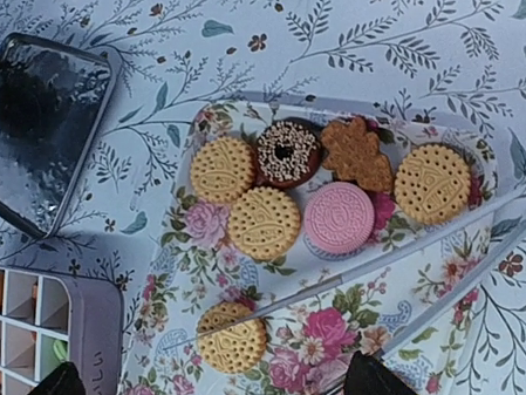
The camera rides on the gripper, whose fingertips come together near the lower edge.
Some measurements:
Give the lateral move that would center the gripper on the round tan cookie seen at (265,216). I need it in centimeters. Right 3.4 centimeters
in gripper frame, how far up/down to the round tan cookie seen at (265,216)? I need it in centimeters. Down 4.3 centimeters
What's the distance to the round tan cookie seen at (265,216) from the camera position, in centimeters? 25.3 centimeters
